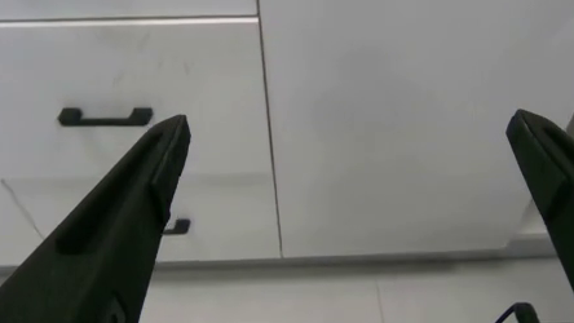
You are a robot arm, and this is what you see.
The depth of point (251, 246) is 67.8 centimeters.
Along the viewing axis, point (477, 284) lies beyond point (454, 100) by 27.5 centimeters.
Seen from the camera, point (266, 32) lies at a depth of 43.5 centimeters.
Point (32, 195) lies at roughly 61.8 centimeters from the camera.
Judging by eye, point (39, 171) is 58.2 centimeters from the camera.
The straight-line distance between point (476, 301) and point (32, 195) is 73.3 centimeters.
From the viewpoint of this photo, point (476, 301) is 74.1 centimeters away.
